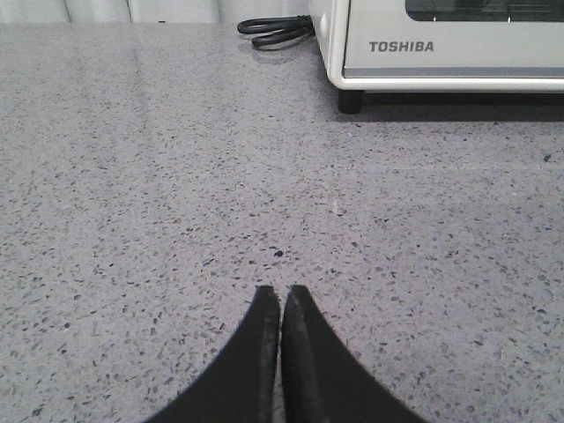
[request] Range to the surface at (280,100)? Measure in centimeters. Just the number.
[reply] 34.5
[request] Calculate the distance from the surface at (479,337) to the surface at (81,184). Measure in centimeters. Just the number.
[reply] 21.2
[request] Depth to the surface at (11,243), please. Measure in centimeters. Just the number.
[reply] 20.5
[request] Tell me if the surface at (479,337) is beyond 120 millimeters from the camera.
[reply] yes
